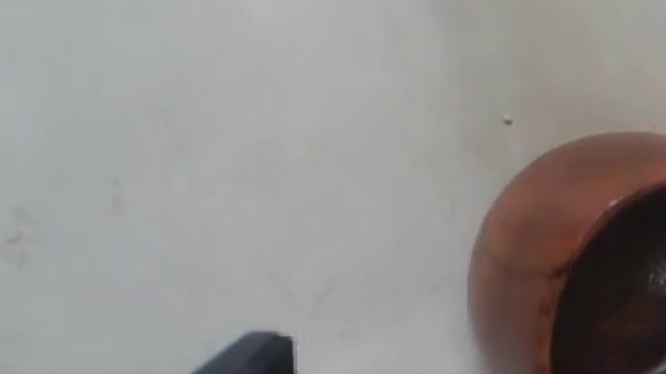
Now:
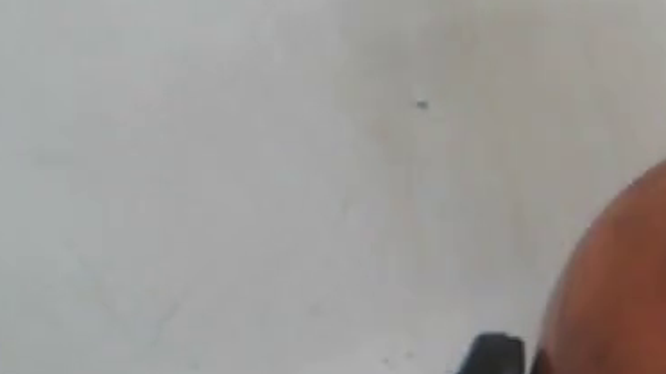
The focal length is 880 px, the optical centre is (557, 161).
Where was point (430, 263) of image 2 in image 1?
hidden
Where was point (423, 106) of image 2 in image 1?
[508, 123]
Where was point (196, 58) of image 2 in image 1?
[339, 96]
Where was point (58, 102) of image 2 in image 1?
[243, 135]
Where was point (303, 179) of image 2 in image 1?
[420, 185]
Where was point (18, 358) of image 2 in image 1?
[218, 331]
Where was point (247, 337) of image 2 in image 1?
[384, 310]
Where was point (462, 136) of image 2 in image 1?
[539, 146]
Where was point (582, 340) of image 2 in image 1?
on the gripper
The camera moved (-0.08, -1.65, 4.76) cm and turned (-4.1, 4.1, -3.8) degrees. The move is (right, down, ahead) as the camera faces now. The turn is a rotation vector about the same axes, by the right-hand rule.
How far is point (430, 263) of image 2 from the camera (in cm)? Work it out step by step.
Same point in image 1: hidden, so can't triangulate
Depth by eye ≈ 18.5 cm
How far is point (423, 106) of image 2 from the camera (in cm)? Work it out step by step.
Same point in image 1: (508, 123)
Lens distortion: small
Without the rotation = (508, 123) rotated by (4.1, -4.1, 3.8) degrees = (449, 54)
Disparity in y = 54 - 106 = -52 px
Pixels from centre = 54 - 161 = -107 px
Depth = (focal length · move down - pixels from centre · move ahead) / disparity = (880 · (-1.65) - (-107) · 4.76) / (-52) = (-1452 - (-509.32)) / (-52) = -942.68 / (-52) = 18.1 cm
